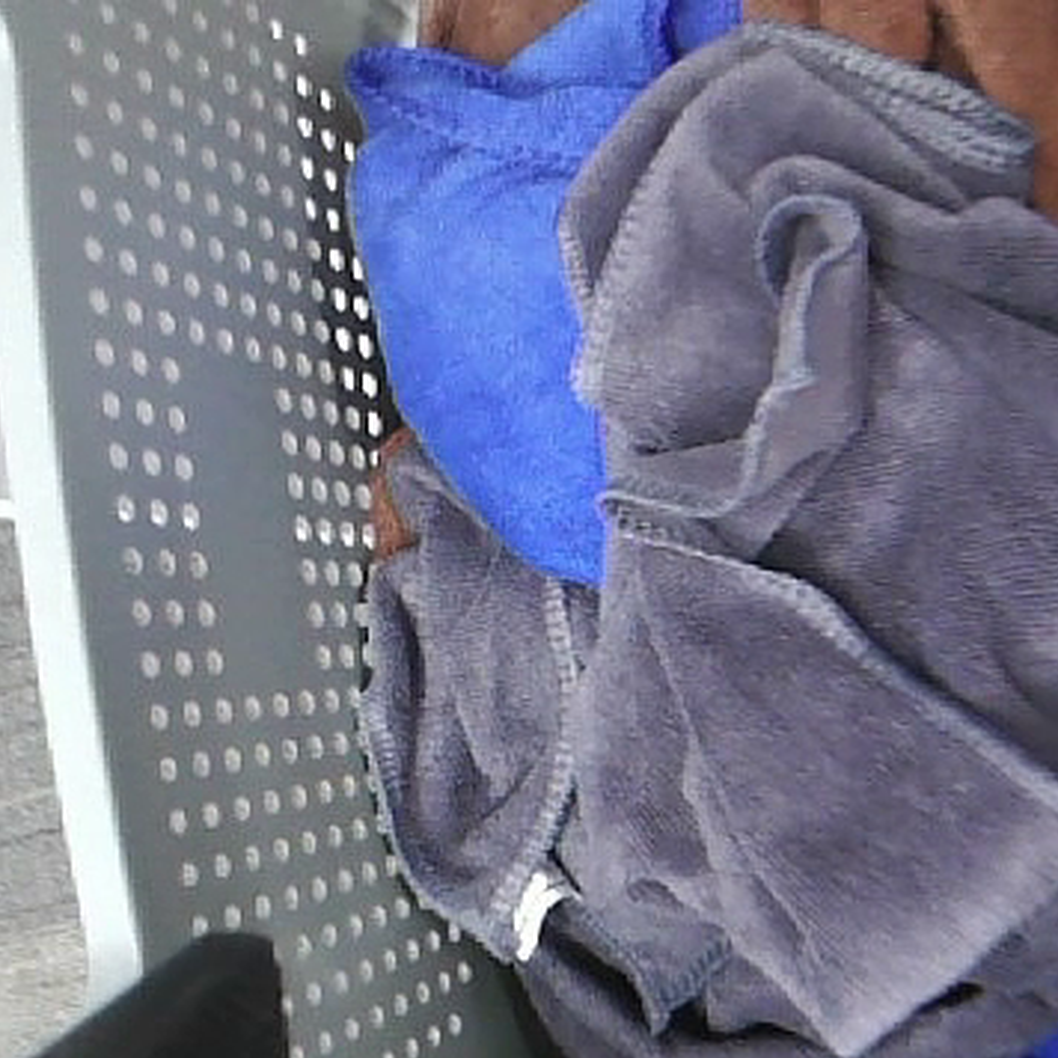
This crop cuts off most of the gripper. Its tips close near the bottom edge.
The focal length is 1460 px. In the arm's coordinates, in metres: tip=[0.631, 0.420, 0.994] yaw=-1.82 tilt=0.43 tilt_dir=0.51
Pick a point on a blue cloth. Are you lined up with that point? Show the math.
Blue cloth: at (474, 150)
Where the gripper would land: (974, 786)
Offset right in the picture ≈ -0.124 m
Offset up in the picture ≈ 0.131 m
Picture right, in the arm's axes = (cos(yaw), sin(yaw)) = (cos(-1.82), sin(-1.82)) = (-0.247, -0.969)
Picture up, in the arm's axes = (-sin(yaw), cos(yaw)) = (0.969, -0.247)
Move = offset right × picture right + offset up × picture up = -0.124 × (-0.247, -0.969) + 0.131 × (0.969, -0.247) = (0.158, 0.088) m
Target = tip + move = (0.631, 0.420) + (0.158, 0.088) = (0.789, 0.508) m
Distance to move = √(0.158² + 0.088²) = 0.181 m
Lined up (within 0.02 m)? 0.181 ≥ 0.02, so no
